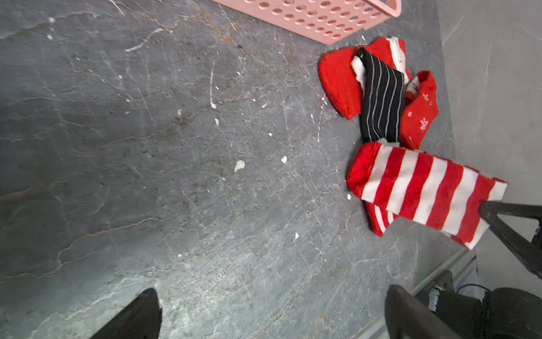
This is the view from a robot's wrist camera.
Estimate depth: the surface at <470, 207>. Answer in centimeters. Answer in a sentence.
Answer: The depth is 25.9 centimetres.
depth of the surface at <242, 262> relative to the surface at <168, 165>, how much more
Answer in centimeters. Tell me briefly.
Answer: About 2.9 centimetres.
Tell me how far it is between the surface at <229, 337> and the surface at <102, 278>. Answer in centimeters. Tell me briefly.
Answer: Around 10.2 centimetres, point to point.
